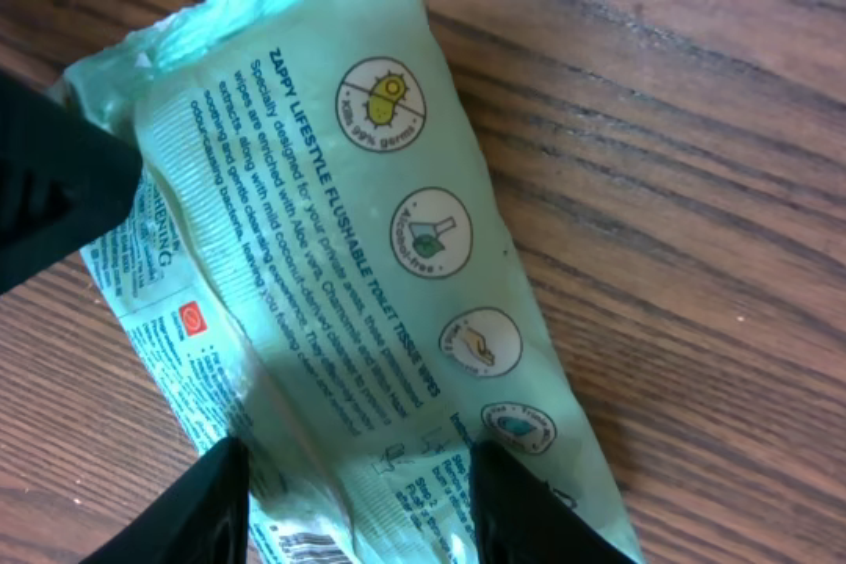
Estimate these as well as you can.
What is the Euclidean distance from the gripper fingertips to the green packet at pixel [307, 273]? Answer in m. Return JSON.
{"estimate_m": 0.042}
